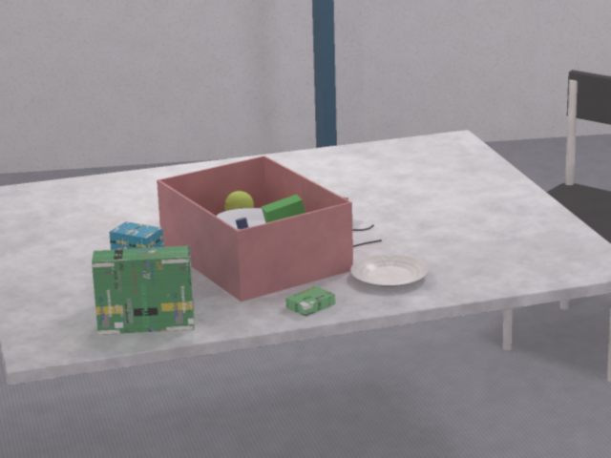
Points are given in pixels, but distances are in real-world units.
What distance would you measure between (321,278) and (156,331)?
17.15 inches

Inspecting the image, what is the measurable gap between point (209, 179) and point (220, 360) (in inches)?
52.69

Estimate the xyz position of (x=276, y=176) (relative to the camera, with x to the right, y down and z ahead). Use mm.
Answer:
(-72, -131, 3654)

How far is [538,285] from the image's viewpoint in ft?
10.930

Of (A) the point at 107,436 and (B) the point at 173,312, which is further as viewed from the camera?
(A) the point at 107,436

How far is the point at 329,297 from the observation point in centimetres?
325.2

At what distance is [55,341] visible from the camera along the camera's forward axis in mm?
3142

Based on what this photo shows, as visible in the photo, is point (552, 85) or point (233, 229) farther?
point (552, 85)

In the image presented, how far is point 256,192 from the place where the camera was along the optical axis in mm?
3709

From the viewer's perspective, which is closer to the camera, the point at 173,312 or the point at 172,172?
the point at 173,312

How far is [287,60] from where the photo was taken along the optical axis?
653.8 centimetres

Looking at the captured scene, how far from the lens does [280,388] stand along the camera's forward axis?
4.650m

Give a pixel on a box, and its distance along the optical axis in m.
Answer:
(310, 301), 3.230 m

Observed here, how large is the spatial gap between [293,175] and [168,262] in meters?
0.569

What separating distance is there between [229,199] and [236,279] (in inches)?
13.96

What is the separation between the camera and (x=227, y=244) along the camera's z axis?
3.291 meters

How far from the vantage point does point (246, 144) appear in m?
6.663

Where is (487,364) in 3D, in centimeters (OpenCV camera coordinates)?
(58.6, 43.5, 476.5)
